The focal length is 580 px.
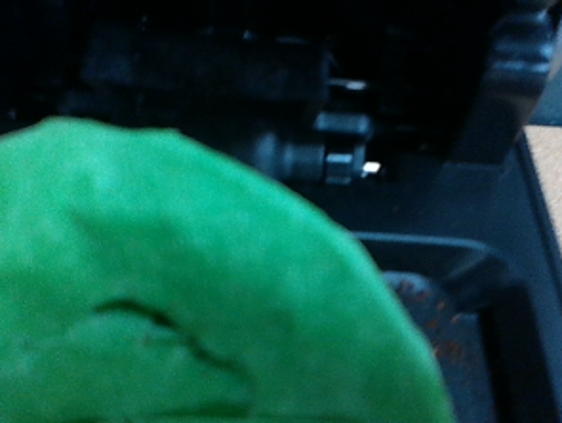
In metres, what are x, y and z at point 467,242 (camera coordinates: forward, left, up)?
(0.098, -0.031, -0.005)

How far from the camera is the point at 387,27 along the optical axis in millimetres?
111

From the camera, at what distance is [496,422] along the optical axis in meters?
0.090

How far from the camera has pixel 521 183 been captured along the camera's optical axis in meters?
0.106

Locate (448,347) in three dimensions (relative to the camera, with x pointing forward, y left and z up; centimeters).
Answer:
(9.6, -2.8, -2.2)

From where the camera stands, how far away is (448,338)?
9.7 cm

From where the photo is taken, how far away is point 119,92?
0.076 m

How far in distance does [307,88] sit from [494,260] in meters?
0.046

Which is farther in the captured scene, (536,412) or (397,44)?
(397,44)

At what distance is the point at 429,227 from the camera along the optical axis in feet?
0.325

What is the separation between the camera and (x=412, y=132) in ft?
0.391

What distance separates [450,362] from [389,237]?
2.3 cm

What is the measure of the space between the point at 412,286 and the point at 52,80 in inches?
3.06

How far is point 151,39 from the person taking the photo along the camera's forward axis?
0.251 feet

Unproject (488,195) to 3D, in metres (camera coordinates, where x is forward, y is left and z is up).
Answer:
(0.104, -0.037, 0.003)

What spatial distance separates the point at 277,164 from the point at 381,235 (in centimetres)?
2.2

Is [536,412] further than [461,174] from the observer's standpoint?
No

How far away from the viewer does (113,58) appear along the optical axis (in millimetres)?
75

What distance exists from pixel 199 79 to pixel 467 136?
5.2 centimetres
